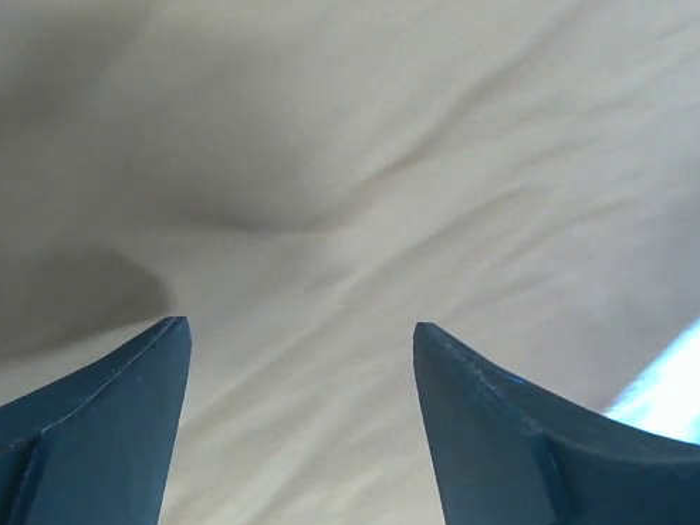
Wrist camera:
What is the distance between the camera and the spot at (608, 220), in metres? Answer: 0.265 m
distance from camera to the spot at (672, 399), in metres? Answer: 0.487 m
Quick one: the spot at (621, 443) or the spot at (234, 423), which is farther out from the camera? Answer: the spot at (234, 423)
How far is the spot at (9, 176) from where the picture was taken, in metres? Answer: 0.112 m
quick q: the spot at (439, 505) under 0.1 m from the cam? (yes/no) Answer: no
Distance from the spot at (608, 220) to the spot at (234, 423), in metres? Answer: 0.190 m
